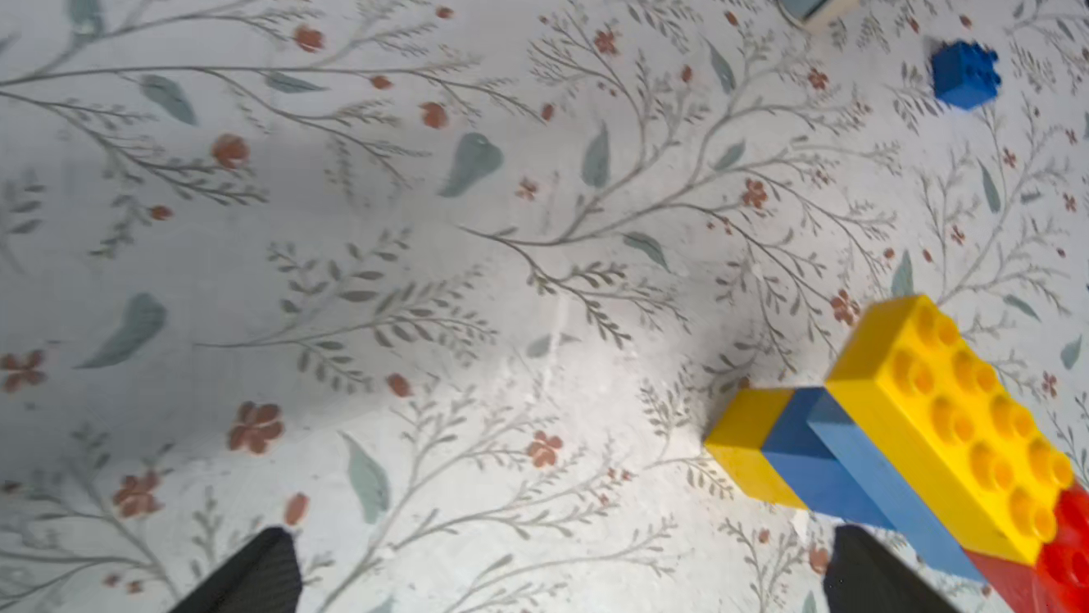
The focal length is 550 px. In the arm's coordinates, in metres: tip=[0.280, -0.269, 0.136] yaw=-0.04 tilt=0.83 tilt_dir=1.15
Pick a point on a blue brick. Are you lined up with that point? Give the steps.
Blue brick: at (846, 440)
Spot straight below the gripper: (436, 478)
Offset right in the image ≈ 0.107 m
Offset up in the image ≈ 0.013 m
Image right, in the arm's axes = (cos(yaw), sin(yaw)) = (cos(-0.04), sin(-0.04)) = (0.999, -0.040)
Image up, in the arm's axes = (-sin(yaw), cos(yaw)) = (0.040, 0.999)
Move = offset right × image right + offset up × image up = 0.107 × (0.999, -0.040) + 0.013 × (0.040, 0.999) = (0.107, 0.009) m
Goal = tip + move = (0.280, -0.269) + (0.107, 0.009) = (0.387, -0.260) m
Length of the move = √(0.107² + 0.009²) = 0.107 m
Lined up (within 0.02 m)? 0.107 ≥ 0.02, so no
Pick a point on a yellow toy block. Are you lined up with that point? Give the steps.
Yellow toy block: at (911, 382)
Spot straight below the gripper: (436, 478)
Offset right in the image ≈ 0.101 m
Offset up in the image ≈ 0.028 m
Image right, in the arm's axes = (cos(yaw), sin(yaw)) = (cos(-0.04), sin(-0.04)) = (0.999, -0.040)
Image up, in the arm's axes = (-sin(yaw), cos(yaw)) = (0.040, 0.999)
Move = offset right × image right + offset up × image up = 0.101 × (0.999, -0.040) + 0.028 × (0.040, 0.999) = (0.102, 0.024) m
Goal = tip + move = (0.280, -0.269) + (0.102, 0.024) = (0.382, -0.245) m
Length of the move = √(0.102² + 0.024²) = 0.105 m
Lined up (within 0.02 m)? 0.105 ≥ 0.02, so no
